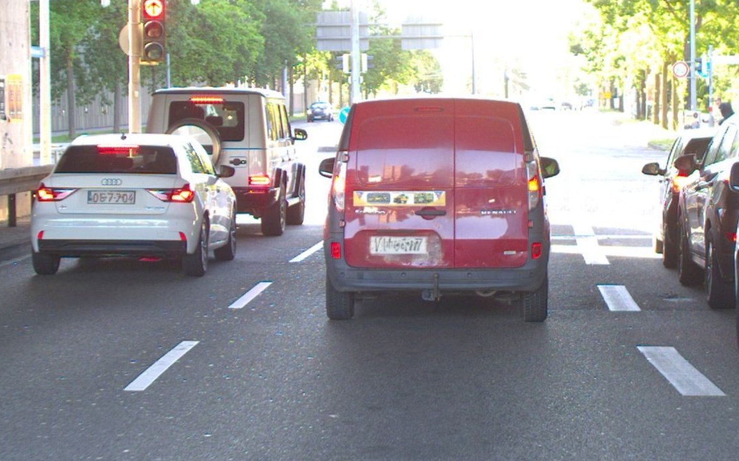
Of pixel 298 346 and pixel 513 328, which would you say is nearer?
pixel 298 346

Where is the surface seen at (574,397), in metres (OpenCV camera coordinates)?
(1.19, 0.96, 13.30)

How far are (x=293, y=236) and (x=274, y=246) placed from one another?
183cm

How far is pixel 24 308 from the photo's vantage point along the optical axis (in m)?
19.2

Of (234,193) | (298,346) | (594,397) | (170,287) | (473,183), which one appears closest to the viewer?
(594,397)

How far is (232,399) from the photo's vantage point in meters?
13.0

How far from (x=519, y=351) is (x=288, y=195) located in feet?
44.8

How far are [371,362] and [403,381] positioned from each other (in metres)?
1.13

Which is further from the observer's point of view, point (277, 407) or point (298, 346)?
point (298, 346)

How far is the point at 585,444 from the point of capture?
11.3 meters

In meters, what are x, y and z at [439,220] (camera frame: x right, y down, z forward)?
(0.54, -0.08, 17.41)

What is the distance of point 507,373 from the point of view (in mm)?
14515

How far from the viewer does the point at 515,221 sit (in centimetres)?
1742

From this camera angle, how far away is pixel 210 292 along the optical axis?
21.0 m

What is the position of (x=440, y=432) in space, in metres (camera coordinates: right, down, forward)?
(0.37, 1.04, 11.74)

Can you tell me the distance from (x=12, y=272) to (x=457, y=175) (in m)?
7.40

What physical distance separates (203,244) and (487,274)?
5.59 metres

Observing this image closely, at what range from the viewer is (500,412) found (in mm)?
12492

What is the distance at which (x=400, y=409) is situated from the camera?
12562 millimetres

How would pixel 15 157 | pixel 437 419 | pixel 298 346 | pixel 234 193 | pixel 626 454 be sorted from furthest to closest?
pixel 15 157 → pixel 234 193 → pixel 298 346 → pixel 437 419 → pixel 626 454

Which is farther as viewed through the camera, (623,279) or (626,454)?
(623,279)

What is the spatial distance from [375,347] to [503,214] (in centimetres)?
175

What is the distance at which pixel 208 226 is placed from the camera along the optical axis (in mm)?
22301
